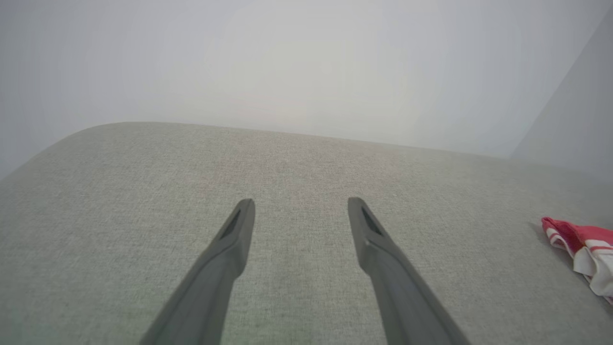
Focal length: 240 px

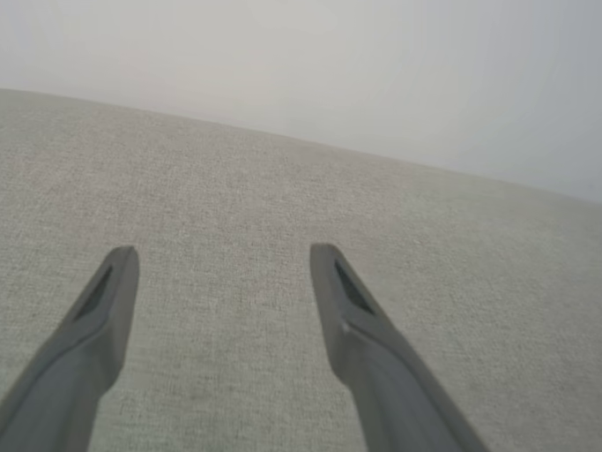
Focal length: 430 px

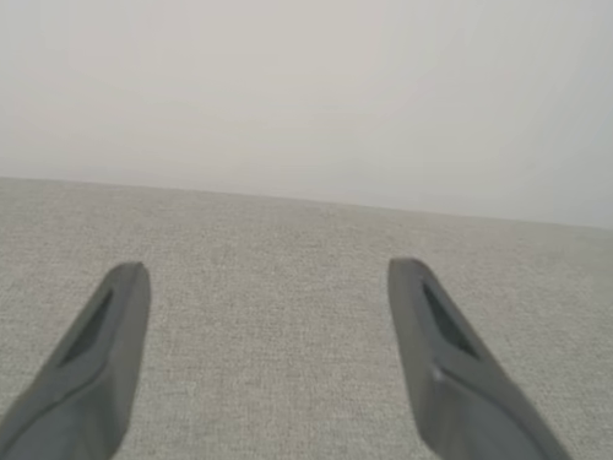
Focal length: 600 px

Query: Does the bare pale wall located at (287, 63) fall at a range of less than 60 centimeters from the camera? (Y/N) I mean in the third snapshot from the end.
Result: Y.
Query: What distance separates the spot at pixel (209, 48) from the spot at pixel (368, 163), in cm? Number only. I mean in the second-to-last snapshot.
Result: 27.8
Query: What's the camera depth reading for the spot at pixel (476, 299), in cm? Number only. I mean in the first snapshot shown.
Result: 16.5
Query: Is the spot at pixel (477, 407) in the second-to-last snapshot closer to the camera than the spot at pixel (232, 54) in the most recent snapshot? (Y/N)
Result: Y.
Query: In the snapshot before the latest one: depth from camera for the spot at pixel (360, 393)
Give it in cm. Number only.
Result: 8.0
